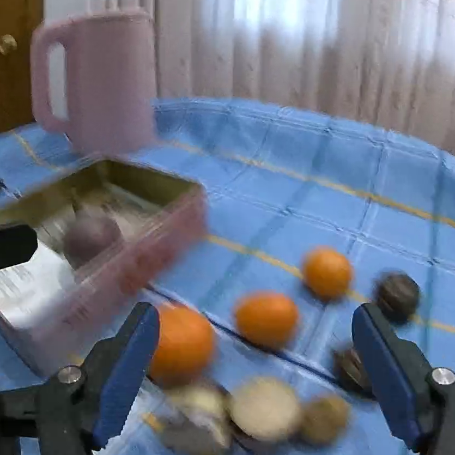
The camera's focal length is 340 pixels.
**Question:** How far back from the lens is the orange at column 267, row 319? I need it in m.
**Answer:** about 0.191 m

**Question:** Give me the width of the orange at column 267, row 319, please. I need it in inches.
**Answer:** about 1.6 in

